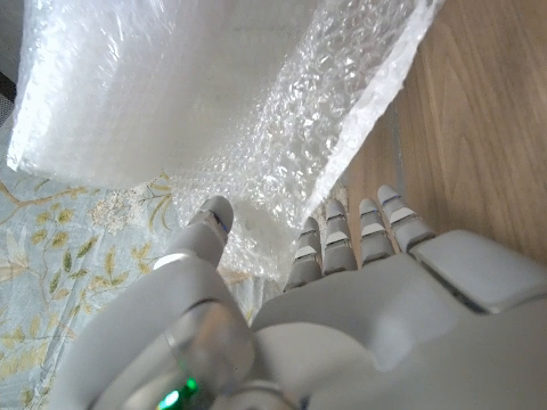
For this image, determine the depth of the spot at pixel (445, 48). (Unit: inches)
The camera is 7.6in from the spot at pixel (445, 48).
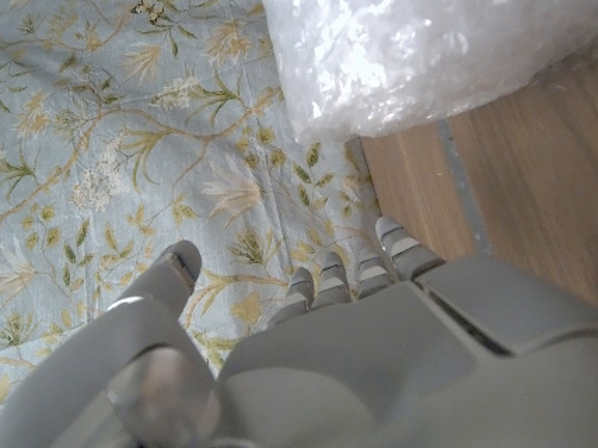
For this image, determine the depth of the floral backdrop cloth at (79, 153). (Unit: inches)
The camera is 22.6in from the floral backdrop cloth at (79, 153).
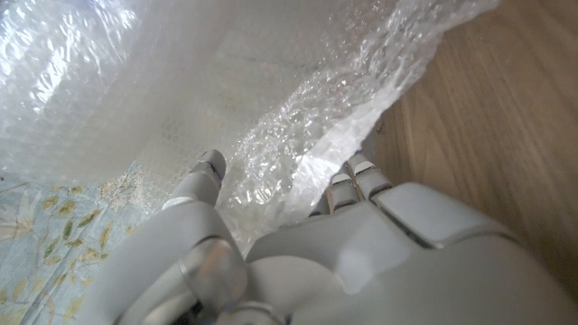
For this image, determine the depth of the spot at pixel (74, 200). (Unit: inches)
The camera is 18.1in from the spot at pixel (74, 200).
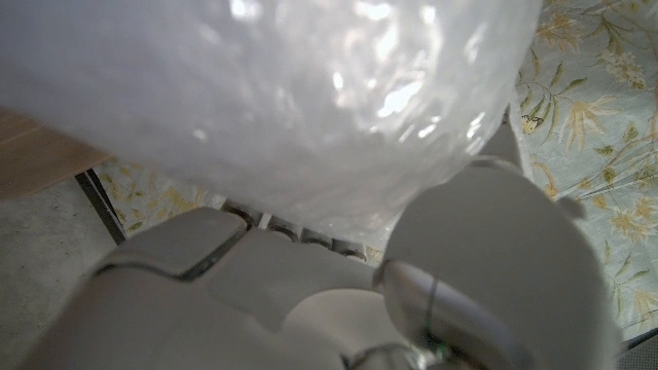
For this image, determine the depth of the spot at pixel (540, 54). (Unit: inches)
The camera is 18.7in from the spot at pixel (540, 54).
